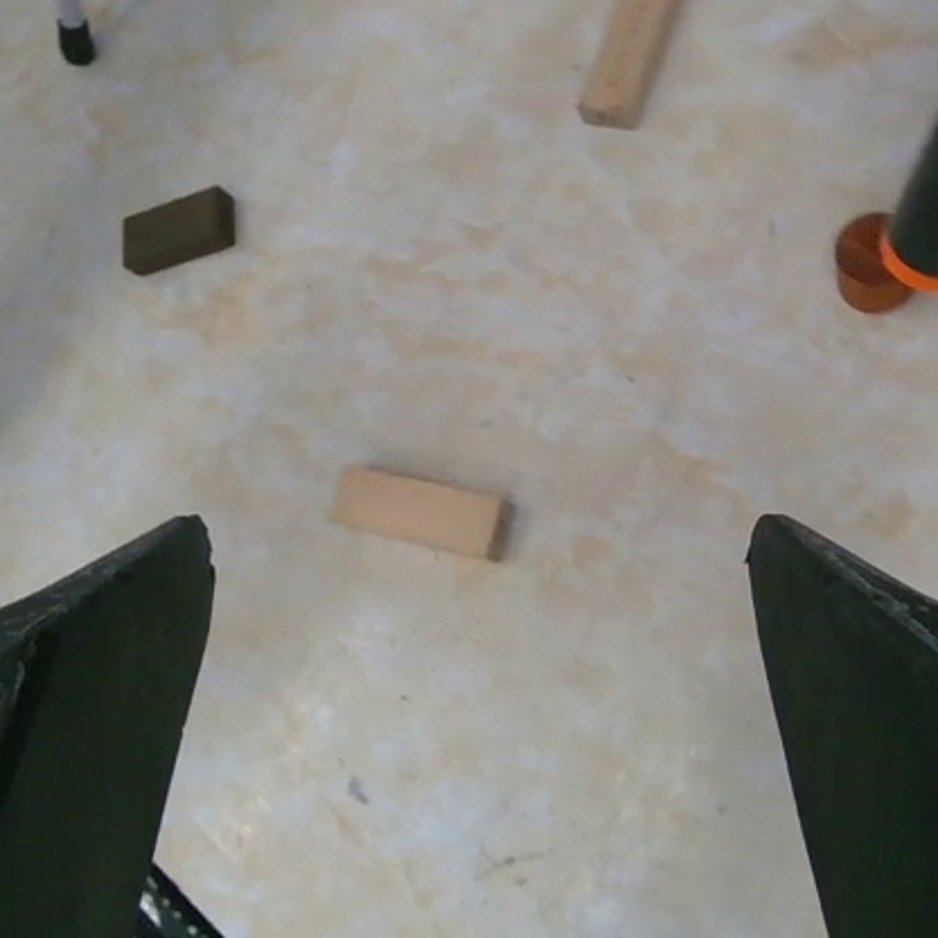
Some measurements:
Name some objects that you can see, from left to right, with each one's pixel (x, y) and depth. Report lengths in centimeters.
wooden block: [179, 231], 49.7 cm
wooden block: [382, 503], 41.1 cm
brown cylinder: [866, 285], 35.6 cm

